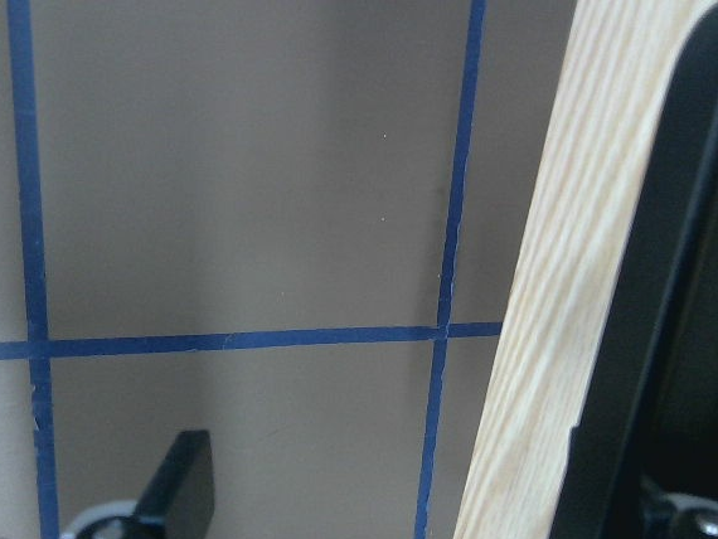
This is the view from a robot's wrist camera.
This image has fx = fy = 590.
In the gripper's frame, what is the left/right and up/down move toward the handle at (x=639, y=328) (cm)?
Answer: 4.2 centimeters to the right and 4.4 centimeters up.
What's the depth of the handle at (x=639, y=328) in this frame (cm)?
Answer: About 10.6 centimeters.
